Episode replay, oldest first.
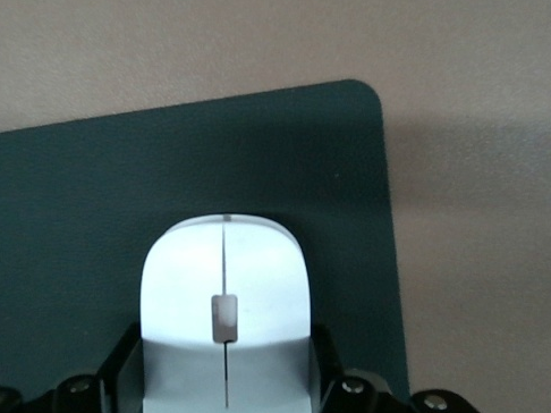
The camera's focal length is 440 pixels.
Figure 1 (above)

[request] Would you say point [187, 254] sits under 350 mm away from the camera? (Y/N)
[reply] Y
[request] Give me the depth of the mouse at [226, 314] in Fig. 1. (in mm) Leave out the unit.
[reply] 148
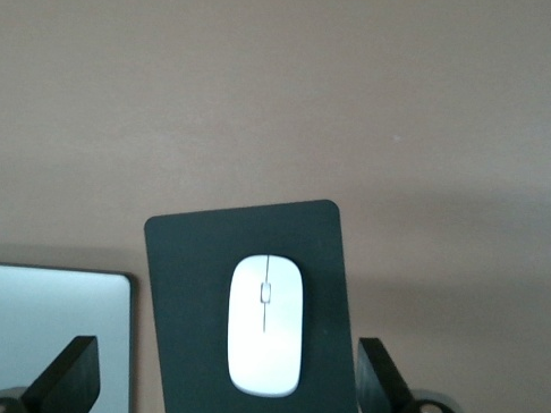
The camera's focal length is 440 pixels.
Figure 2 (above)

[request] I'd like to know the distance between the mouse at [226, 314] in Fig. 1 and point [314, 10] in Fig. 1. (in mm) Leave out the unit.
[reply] 108
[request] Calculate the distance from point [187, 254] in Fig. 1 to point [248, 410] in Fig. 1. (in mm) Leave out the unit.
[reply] 58
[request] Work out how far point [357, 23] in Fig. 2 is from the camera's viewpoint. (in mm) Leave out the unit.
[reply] 343
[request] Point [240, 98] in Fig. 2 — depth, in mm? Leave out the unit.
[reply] 355
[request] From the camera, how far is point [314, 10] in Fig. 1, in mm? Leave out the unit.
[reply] 151
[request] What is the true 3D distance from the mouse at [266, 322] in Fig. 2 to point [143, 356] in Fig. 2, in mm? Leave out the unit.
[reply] 119
